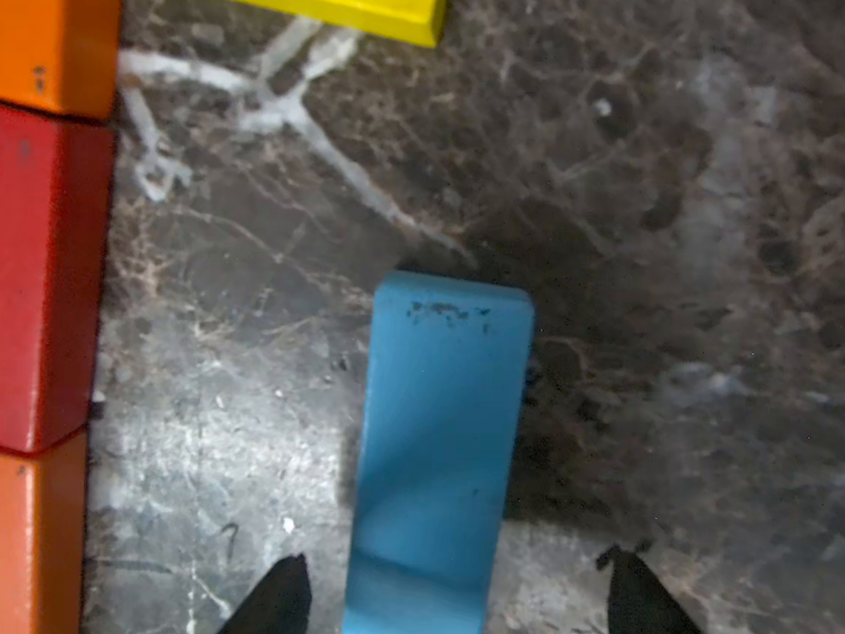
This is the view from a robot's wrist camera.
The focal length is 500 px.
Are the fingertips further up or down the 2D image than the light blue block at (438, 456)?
down

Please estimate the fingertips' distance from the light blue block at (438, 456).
2.3 cm

